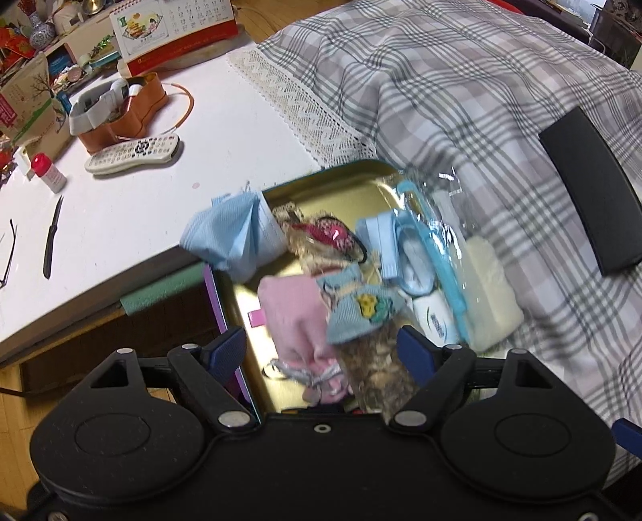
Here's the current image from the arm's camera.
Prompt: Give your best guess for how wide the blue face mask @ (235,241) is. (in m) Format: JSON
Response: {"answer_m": 0.069}

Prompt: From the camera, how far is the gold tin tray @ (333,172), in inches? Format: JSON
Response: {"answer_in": 11.4}

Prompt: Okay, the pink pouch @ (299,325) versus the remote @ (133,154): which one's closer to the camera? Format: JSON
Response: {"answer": "pink pouch"}

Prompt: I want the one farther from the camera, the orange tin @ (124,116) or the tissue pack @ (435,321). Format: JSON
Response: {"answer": "orange tin"}

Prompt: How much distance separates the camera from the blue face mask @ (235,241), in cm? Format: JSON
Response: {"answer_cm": 23.0}

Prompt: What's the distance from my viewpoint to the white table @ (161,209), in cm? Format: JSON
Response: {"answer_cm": 32.9}

